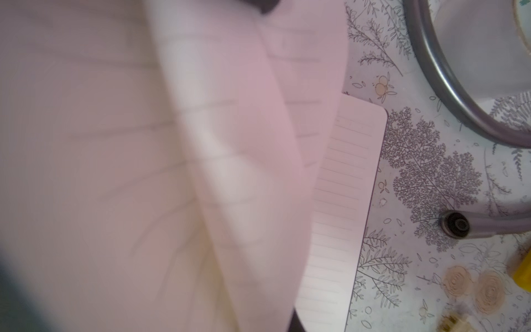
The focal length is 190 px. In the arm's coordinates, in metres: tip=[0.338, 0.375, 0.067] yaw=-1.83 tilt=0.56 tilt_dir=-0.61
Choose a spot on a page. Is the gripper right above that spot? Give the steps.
Page: pixel (347, 172)
Going straight down, the gripper lands at: (250, 236)
Gap right in the picture ≈ 0.087 m
Gap up in the picture ≈ 0.048 m
Picture right, in the arm's axes = (cos(yaw), sin(yaw)) = (cos(-1.83), sin(-1.83)) = (-0.256, -0.967)
Picture up, in the arm's axes = (-sin(yaw), cos(yaw)) = (0.967, -0.256)
Move = gap right × picture right + gap up × picture up = 0.087 × (-0.256, -0.967) + 0.048 × (0.967, -0.256) = (0.024, -0.096) m
Goal = tip + move = (0.338, 0.375) + (0.024, -0.096) = (0.362, 0.279) m
Distance to move = √(0.024² + (-0.096)²) = 0.099 m
Lined up (within 0.02 m)? 0.099 ≥ 0.02, so no
